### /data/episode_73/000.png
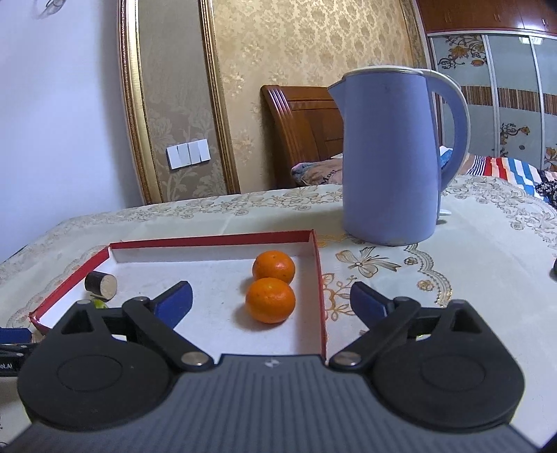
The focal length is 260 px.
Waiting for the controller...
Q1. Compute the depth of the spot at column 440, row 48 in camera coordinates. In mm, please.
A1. ~2300 mm

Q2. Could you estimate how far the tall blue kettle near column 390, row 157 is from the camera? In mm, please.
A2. ~292 mm

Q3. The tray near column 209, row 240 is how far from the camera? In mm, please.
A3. ~338 mm

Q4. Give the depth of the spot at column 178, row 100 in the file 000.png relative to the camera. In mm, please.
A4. ~916 mm

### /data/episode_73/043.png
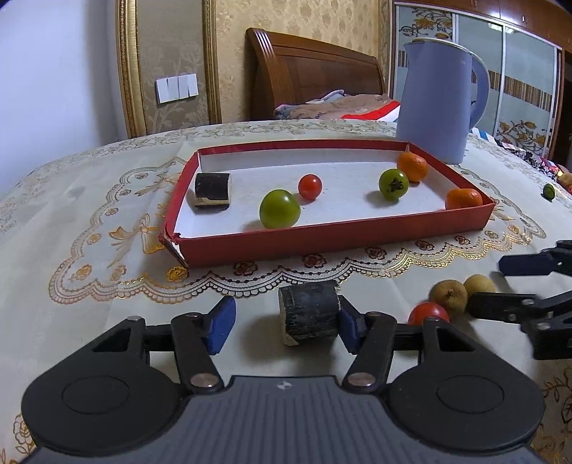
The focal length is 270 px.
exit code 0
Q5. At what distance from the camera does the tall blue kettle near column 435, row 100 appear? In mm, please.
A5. ~371 mm

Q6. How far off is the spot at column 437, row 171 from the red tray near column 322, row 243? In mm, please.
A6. ~237 mm

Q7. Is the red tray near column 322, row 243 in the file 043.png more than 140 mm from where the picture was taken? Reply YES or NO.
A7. YES

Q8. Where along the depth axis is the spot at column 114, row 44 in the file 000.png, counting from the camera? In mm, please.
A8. ~750 mm

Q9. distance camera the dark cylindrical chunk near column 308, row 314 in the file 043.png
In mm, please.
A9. ~128 mm

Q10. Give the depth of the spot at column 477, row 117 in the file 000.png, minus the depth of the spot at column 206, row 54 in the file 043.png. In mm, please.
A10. 1445 mm

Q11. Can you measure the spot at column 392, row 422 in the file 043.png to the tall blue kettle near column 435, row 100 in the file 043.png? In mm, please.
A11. ~497 mm

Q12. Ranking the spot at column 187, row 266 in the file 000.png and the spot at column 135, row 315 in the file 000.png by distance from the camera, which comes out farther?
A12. The spot at column 187, row 266 in the file 000.png

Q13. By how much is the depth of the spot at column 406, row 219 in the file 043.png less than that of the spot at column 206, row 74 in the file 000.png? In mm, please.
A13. 750 mm

